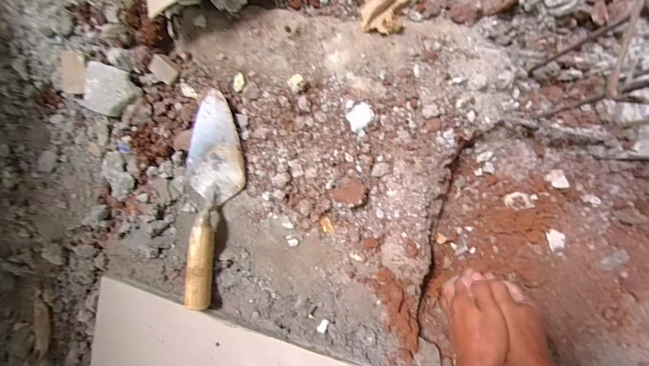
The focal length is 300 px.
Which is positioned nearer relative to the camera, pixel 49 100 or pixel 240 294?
pixel 240 294

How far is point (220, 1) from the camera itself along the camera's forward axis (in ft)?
1.46

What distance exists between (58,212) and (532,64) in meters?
0.79

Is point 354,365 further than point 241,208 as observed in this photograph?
No

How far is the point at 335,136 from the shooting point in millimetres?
420

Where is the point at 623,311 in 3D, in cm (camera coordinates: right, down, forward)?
(39.4, 16.8, 39.9)

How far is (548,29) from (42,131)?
0.81 meters

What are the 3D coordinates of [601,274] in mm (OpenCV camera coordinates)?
(378, 125, 414)

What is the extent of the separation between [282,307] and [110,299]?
0.26 m

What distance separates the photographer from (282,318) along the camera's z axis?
1.420ft

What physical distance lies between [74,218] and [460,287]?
633 mm

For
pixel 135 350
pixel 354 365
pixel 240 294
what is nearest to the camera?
pixel 354 365

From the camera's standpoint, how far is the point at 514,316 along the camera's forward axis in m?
0.35

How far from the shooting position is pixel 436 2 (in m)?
0.39

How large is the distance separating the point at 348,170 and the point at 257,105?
16.7 centimetres

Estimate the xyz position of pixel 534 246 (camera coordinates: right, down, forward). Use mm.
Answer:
(296, 90, 427)

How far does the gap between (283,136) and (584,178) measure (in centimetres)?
42.1

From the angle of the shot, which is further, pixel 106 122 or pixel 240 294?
pixel 106 122

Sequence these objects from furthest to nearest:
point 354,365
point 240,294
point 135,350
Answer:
point 135,350
point 240,294
point 354,365

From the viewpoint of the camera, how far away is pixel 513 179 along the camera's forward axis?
436mm

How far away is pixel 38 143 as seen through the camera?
0.53m

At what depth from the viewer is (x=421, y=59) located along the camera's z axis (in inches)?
15.32

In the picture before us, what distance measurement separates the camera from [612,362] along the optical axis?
1.291ft
